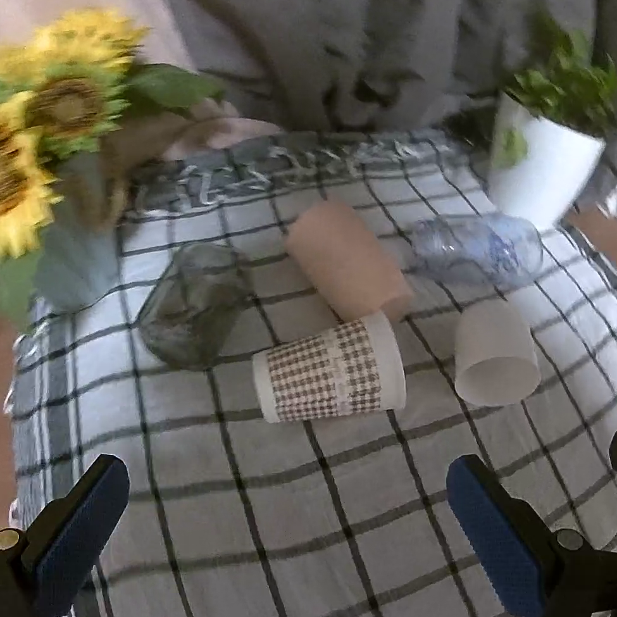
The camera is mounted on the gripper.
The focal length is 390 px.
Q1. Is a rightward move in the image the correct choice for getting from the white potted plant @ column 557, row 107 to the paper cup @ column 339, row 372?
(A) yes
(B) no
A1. (B)

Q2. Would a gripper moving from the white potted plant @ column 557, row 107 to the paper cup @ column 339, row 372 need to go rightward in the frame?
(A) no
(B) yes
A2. (A)

